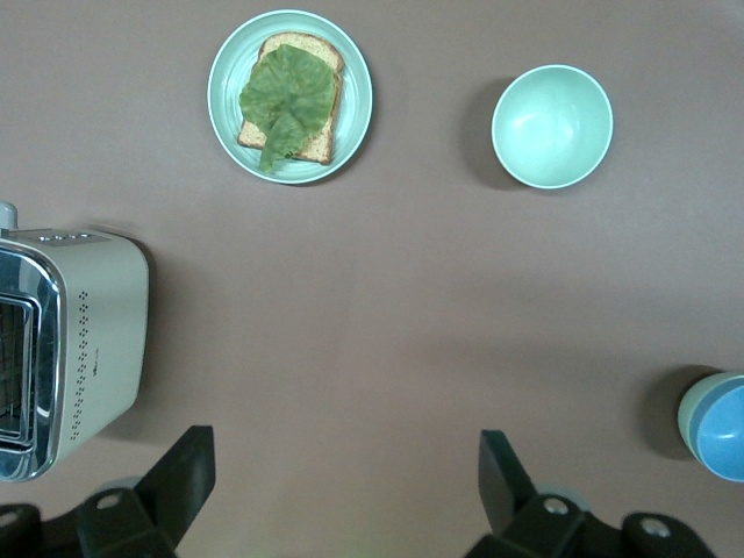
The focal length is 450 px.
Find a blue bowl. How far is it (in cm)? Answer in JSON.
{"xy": [724, 433], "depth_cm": 58.0}
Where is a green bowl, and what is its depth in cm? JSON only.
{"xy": [687, 407], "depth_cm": 57.0}
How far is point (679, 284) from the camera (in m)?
0.583
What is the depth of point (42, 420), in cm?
45.2
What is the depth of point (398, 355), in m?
0.609
